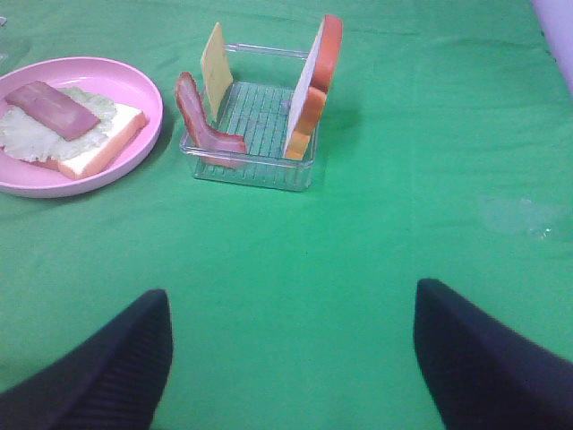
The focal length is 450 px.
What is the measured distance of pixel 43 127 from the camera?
0.467 meters

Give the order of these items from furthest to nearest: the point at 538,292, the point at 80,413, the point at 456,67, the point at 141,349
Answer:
1. the point at 456,67
2. the point at 538,292
3. the point at 141,349
4. the point at 80,413

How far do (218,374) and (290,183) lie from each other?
195mm

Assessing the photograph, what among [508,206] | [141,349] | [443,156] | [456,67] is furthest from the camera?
[456,67]

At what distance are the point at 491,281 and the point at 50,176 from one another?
43.7 cm

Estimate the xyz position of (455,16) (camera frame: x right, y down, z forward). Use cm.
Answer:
(26.7, -28.9, 71.7)

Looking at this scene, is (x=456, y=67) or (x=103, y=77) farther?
(x=456, y=67)

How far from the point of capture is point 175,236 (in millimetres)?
421

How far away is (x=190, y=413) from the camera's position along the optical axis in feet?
1.068

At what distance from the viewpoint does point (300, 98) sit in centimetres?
45.9

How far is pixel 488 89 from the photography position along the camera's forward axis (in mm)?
598

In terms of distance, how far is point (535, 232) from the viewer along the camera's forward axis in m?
0.447

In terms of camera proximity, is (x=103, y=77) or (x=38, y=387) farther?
(x=103, y=77)

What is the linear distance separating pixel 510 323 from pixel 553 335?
0.035 m

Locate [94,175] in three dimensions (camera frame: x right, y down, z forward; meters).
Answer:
(-0.195, -0.024, 0.456)

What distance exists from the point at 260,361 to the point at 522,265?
0.258 m

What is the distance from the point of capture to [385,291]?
396 millimetres

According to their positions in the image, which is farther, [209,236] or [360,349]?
[209,236]

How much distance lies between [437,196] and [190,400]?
308 mm

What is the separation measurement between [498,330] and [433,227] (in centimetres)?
37.0

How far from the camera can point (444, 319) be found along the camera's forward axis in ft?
0.330

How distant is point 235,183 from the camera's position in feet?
1.535

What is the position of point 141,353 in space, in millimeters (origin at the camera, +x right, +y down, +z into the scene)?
(-31, 33, 97)
